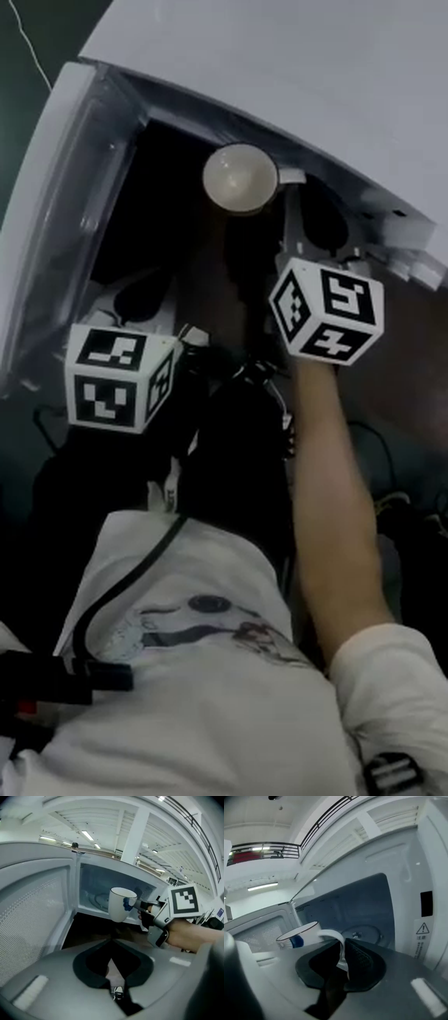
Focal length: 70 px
| the spot at pixel (302, 880)/the spot at pixel (303, 862) farther from lens | The spot at pixel (302, 880) |
| distance camera to the spot at pixel (355, 934) | 25 cm |
| extra camera distance the spot at pixel (333, 854) compared to the spot at pixel (336, 841) | 85 cm |
| viewer distance to the spot at pixel (303, 863) | 211 cm |
